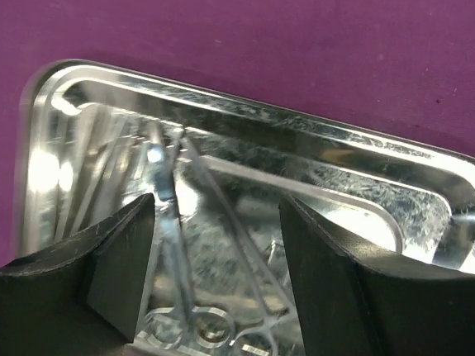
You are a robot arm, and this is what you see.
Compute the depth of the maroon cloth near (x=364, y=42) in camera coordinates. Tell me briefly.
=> Estimated at 5.7 in.
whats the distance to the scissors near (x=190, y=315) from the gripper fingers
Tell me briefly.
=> approx 3.3 in
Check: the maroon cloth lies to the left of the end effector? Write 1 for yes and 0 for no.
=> 0
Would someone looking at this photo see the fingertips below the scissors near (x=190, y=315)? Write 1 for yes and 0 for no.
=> 0.
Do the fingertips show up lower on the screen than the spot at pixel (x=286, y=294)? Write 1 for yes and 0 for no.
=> 0.
